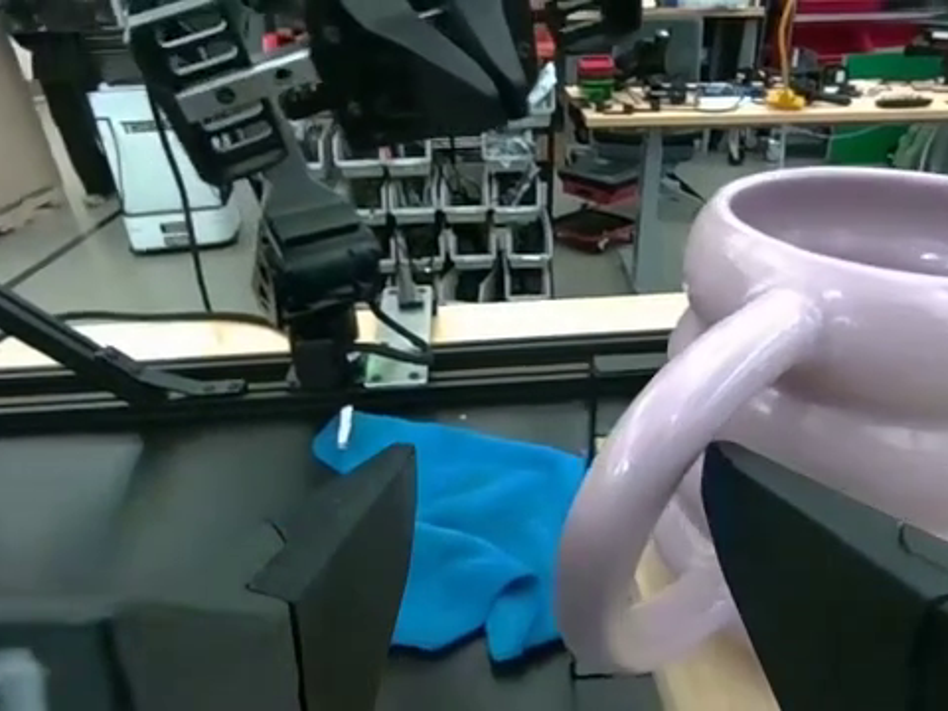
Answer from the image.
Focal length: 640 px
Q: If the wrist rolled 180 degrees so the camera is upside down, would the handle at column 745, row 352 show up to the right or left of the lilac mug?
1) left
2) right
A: 2)
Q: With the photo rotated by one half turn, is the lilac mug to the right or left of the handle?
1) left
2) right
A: 1)
